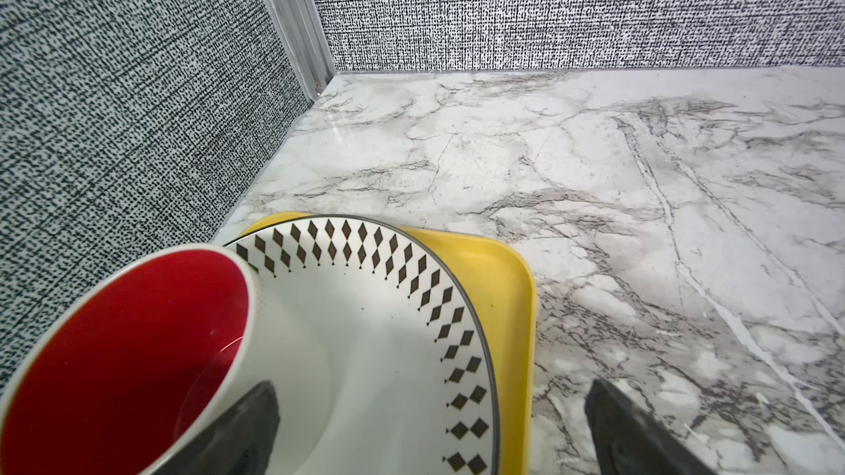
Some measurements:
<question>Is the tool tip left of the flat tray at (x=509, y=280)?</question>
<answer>Yes</answer>
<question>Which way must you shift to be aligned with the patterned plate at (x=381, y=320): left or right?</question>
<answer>Left</answer>
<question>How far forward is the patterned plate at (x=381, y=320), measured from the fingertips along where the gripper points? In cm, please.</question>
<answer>Around 7.7 centimetres</answer>
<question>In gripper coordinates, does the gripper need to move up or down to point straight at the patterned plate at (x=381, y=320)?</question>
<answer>Down</answer>
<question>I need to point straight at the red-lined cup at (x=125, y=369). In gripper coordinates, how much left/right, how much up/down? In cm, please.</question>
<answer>12.4 centimetres to the left, then 2.3 centimetres down</answer>
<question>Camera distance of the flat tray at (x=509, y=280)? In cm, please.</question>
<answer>Around 20.0 centimetres</answer>
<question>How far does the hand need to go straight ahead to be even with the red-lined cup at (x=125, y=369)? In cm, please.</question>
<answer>Around 2.7 centimetres</answer>
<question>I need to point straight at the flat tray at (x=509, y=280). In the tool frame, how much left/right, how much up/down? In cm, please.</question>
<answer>5.1 centimetres to the right, then 3.7 centimetres down</answer>
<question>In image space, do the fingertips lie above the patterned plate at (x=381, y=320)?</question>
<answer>No</answer>
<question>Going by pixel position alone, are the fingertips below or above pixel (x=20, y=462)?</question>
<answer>Above</answer>
